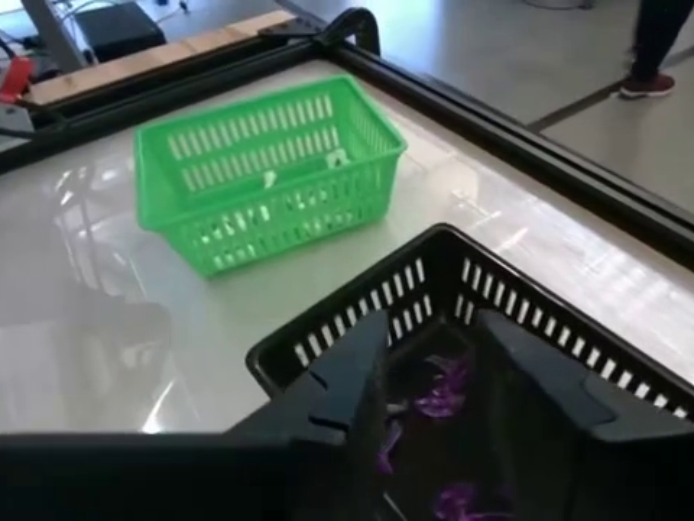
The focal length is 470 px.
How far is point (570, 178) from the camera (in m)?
0.31
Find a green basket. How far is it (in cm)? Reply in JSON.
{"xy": [266, 171], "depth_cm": 35.3}
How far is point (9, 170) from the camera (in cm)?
39.1
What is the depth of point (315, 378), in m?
0.07
